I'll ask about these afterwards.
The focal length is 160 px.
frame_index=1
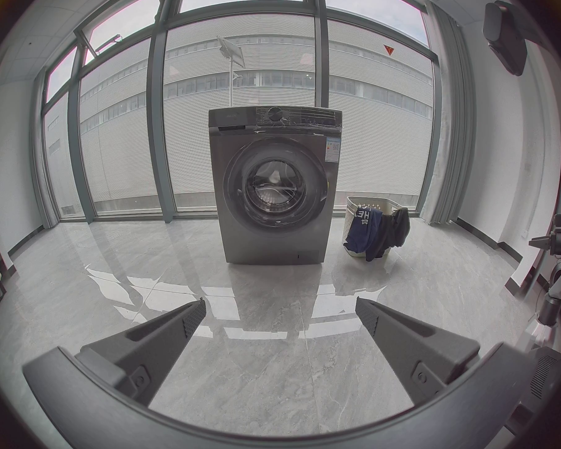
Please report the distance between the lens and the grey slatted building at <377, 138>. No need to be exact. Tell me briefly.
About 136 centimeters from the camera.
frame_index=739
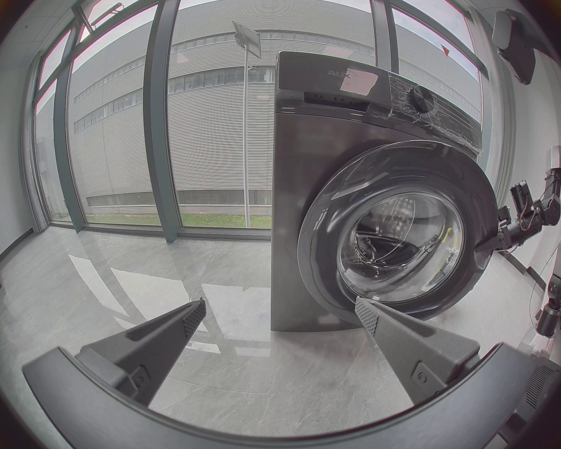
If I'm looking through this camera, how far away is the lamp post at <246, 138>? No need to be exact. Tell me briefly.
It's roughly 93 centimeters from the lens.
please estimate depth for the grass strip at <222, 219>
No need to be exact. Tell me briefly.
Estimated at 119 centimeters.
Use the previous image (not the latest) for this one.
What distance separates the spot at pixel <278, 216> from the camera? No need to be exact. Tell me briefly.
The spot at pixel <278, 216> sits about 82 centimeters away.
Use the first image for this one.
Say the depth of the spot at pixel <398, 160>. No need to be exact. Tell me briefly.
About 147 centimeters.
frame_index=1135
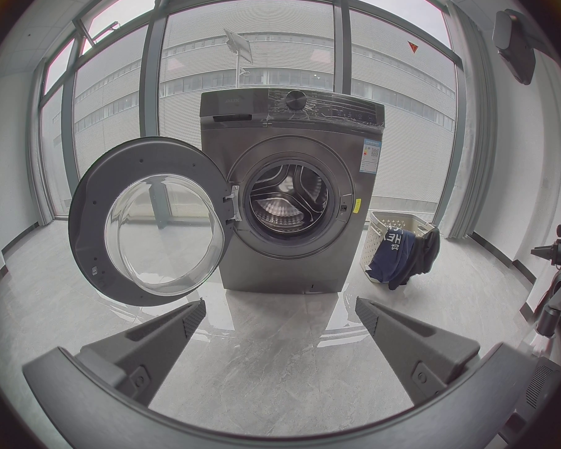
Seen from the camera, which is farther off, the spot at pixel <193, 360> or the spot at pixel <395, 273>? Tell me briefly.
I think the spot at pixel <395, 273>.
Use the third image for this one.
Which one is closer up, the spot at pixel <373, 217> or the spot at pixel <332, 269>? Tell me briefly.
The spot at pixel <332, 269> is closest.
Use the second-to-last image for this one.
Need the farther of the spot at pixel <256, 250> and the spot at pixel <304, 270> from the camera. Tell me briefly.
The spot at pixel <256, 250>, I'd say.
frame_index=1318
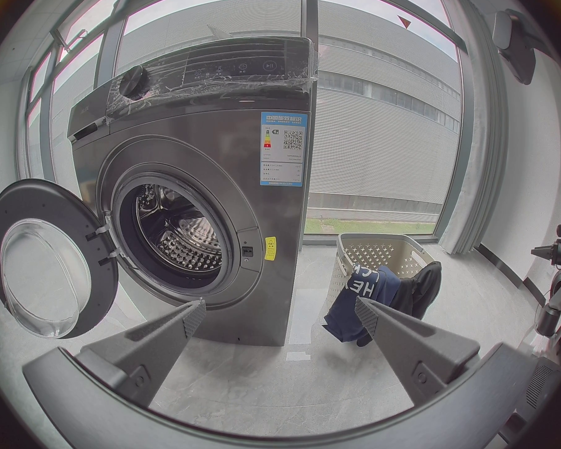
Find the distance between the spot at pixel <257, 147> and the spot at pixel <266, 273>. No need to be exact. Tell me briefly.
Looks like 25 centimeters.
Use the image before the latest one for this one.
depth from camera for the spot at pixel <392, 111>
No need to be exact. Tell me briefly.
Somewhere near 103 centimeters.
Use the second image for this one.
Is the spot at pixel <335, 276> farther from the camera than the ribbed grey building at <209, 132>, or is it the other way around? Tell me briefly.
The ribbed grey building at <209, 132> is deeper.
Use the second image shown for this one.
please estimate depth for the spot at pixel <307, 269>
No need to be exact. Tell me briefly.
Somewhere near 37 centimeters.
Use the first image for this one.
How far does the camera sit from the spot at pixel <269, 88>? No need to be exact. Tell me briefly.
It's roughly 111 centimeters from the lens.
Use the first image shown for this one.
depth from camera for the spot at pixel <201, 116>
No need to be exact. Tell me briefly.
About 118 centimeters.
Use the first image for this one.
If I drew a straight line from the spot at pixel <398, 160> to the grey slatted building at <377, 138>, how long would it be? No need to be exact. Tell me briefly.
They're about 37 centimeters apart.
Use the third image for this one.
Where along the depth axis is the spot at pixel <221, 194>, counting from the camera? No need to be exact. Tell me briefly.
Maybe 46 centimeters.
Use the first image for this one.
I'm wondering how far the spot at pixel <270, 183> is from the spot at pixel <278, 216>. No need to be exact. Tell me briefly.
About 17 centimeters.
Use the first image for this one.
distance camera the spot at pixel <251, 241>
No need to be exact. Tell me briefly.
87 centimeters, roughly.
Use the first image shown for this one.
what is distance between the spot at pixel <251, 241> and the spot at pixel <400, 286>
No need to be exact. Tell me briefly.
Looks like 90 centimeters.
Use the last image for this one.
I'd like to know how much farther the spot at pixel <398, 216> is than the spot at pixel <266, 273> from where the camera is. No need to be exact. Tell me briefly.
86 centimeters behind.
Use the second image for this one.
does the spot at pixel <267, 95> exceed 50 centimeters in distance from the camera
Yes
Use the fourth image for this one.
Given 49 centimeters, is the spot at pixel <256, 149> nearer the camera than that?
Yes
